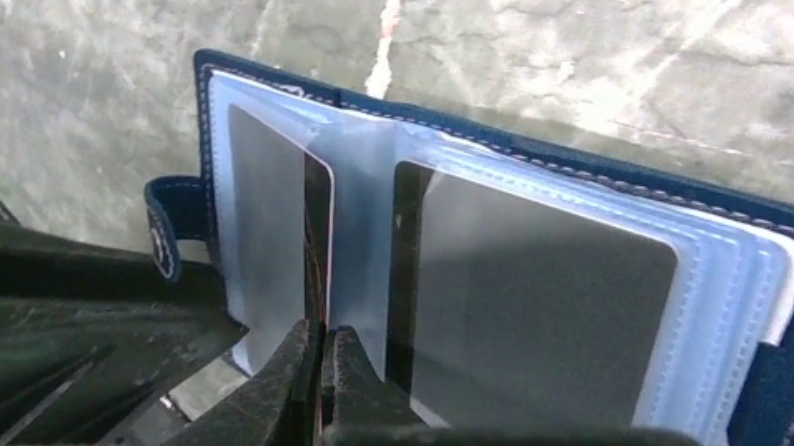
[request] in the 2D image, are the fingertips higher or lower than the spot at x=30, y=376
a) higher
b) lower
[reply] a) higher
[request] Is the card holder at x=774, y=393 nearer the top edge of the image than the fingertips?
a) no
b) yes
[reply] a) no
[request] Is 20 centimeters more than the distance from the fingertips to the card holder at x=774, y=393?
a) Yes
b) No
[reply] a) Yes
